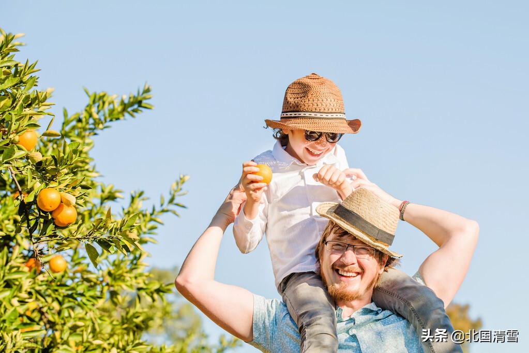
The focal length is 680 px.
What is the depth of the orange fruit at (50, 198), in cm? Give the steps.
Endpoints: (36, 199), (61, 199)
Actual size ≈ 11.1 cm
Size in the image = 61 − 36 = 25 px
Distance = focal length × actual size ÷ size in the image = 680 × 11.1 ÷ 25 = 301.9 cm
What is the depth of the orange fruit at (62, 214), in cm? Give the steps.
Endpoints: (51, 214), (77, 214)
Actual size ≈ 12.1 cm
Size in the image = 77 − 51 = 26 px
Distance = focal length × actual size ÷ size in the image = 680 × 12.1 ÷ 26 = 316.5 cm
